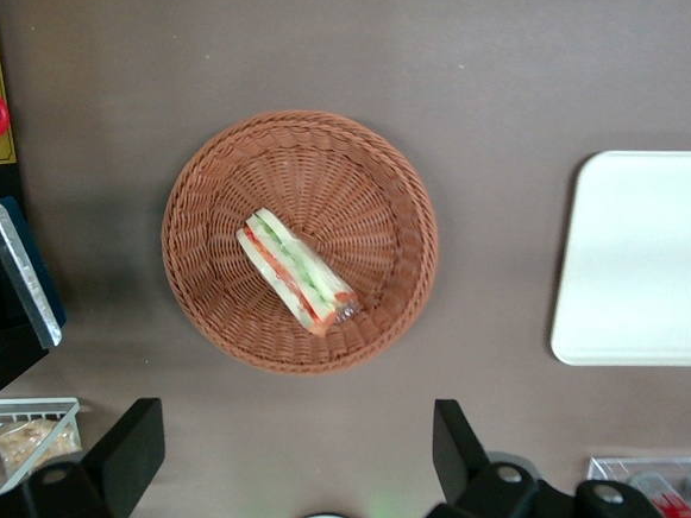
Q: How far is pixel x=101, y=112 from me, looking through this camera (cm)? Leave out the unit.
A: 49.1
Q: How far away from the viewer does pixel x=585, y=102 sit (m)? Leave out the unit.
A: 0.497
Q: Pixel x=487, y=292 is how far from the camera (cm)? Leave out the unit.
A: 56.4
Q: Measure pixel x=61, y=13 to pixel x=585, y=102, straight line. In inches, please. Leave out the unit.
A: 21.9
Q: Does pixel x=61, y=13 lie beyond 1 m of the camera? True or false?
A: False.
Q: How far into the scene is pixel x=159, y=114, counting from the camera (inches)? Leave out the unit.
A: 19.4
